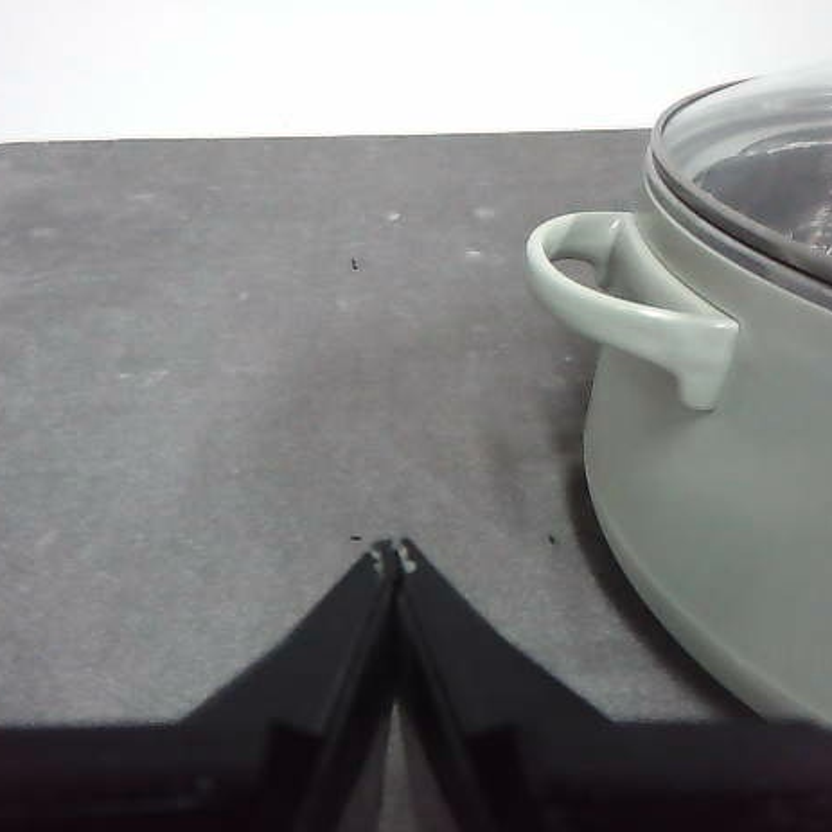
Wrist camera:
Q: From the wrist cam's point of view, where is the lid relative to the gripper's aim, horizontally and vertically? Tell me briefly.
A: 15.8 cm right and 4.7 cm up, then it's aligned.
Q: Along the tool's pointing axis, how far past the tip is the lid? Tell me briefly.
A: Still 19.7 cm.
